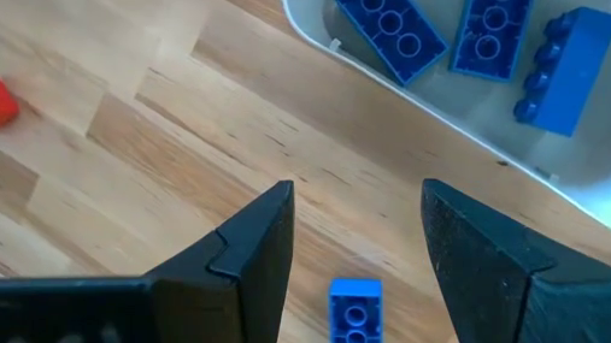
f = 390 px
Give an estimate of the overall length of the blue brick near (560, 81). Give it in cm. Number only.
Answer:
6.4
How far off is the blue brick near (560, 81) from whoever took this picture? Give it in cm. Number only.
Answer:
20.2
